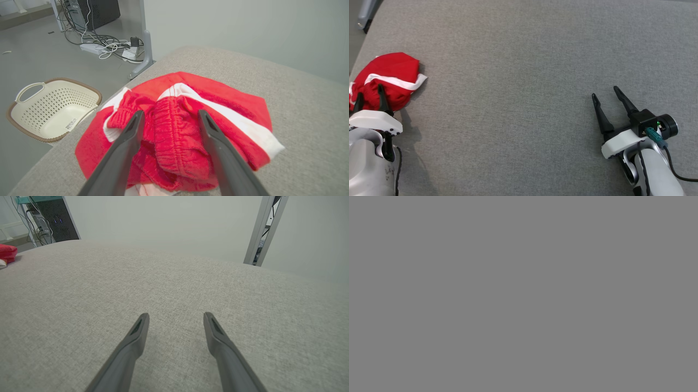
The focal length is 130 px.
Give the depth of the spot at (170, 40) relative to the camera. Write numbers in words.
twenty-seven inches
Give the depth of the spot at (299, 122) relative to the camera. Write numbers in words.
seven inches
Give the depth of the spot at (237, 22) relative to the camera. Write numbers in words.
nineteen inches
